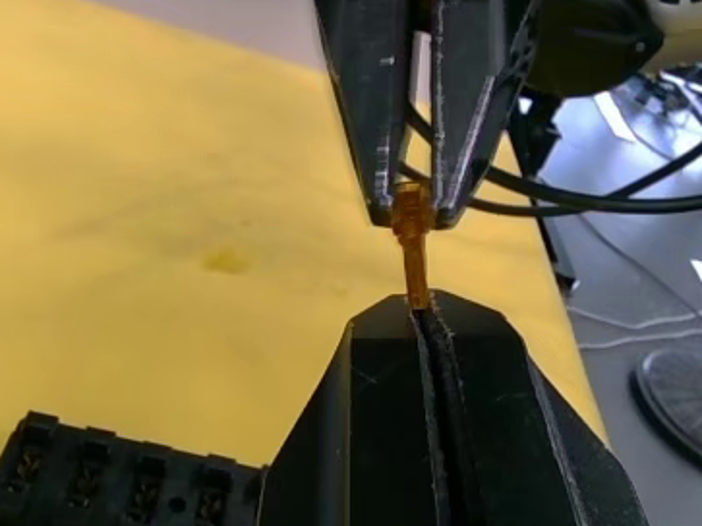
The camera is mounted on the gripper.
**Question:** Along the viewing direction, how far away is the orange fuse @ (412, 229) (cm)?
**Answer:** Roughly 9.1 centimeters

**Question:** What's the camera depth reading for point (554, 453) (cm)?
**Answer:** Roughly 6.6 centimeters

**Question:** Quick one: point (321, 304) or point (211, 358), which is farther out from the camera?
**Answer:** Point (321, 304)

**Question:** Report the depth value at point (536, 459). Answer in cm.
**Answer:** Roughly 6.5 centimeters

**Question:** How far into the scene is point (66, 486), counting from the camera (cm)?
**Answer:** Roughly 18.5 centimeters

**Question:** whether point (509, 250) is farther from the viewer than point (370, 78)
**Answer:** Yep

**Question:** Estimate, in the real 3D scene, the distance from the orange fuse @ (412, 229) to point (211, 358). Answer in cm.
**Answer:** Roughly 18.9 centimeters

**Question:** What's the as-the-crow-flies distance from point (509, 250) to point (66, 486) (cm)?
**Answer:** Roughly 25.7 centimeters

